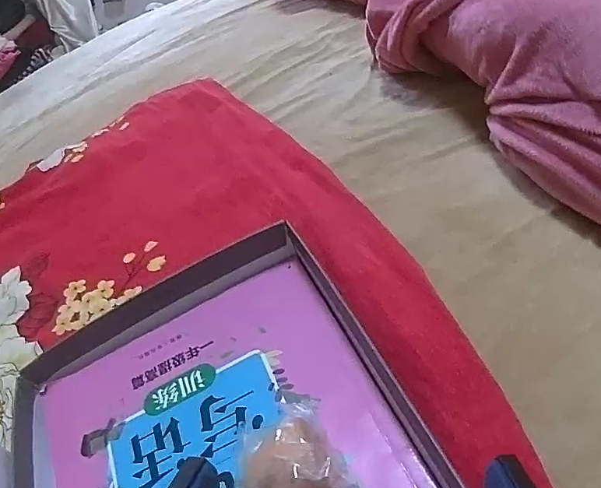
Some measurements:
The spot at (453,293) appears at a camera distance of 274 millimetres.
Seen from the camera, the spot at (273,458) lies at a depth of 179 millimetres.
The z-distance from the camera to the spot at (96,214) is 480 millimetres.
